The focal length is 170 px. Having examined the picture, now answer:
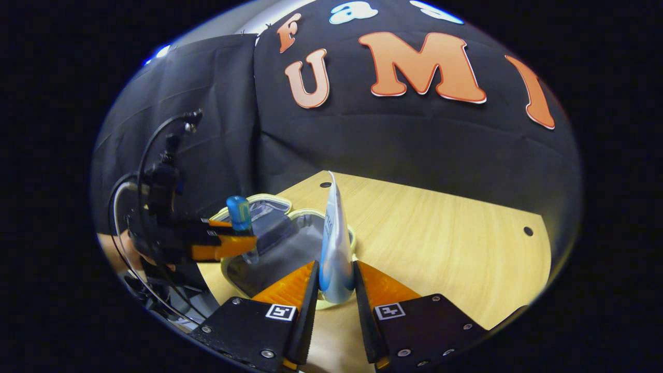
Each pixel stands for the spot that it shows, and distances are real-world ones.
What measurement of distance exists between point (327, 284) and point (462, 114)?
20.67 inches

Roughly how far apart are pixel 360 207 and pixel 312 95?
21.42 inches

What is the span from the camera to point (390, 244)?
1.223ft

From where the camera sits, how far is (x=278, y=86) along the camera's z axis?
2.155ft

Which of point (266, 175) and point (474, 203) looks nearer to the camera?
point (474, 203)

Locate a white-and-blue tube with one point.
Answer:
(335, 244)

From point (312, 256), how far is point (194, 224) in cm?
27.5

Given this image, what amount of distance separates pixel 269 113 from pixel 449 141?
2.908ft

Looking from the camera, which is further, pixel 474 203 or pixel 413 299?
pixel 474 203

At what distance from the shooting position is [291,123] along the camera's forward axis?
2.430 feet

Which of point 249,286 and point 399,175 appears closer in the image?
point 249,286

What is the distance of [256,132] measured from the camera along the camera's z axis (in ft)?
2.99

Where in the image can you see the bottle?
(240, 215)

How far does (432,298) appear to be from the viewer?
0.198 feet

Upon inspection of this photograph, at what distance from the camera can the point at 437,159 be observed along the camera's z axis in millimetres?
450

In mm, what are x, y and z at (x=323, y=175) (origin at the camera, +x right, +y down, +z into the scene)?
(-50, -89, 807)

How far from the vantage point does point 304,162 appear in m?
0.85

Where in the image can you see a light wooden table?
(440,244)

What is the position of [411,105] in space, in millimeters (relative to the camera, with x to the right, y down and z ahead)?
(229, -291, 395)

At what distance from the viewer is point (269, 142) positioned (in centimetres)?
89.4
